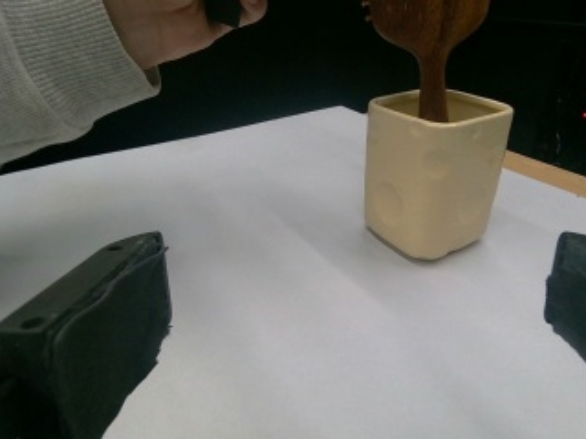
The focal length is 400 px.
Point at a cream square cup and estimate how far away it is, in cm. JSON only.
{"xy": [433, 169], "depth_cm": 25.9}
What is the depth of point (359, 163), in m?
0.47
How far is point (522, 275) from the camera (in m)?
0.29
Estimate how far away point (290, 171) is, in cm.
45.1
